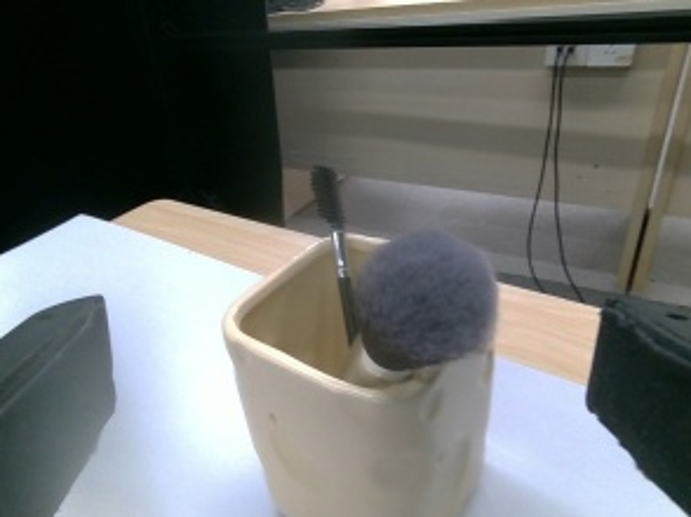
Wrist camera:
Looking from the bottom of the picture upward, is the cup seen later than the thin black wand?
no
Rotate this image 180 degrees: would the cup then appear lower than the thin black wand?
no
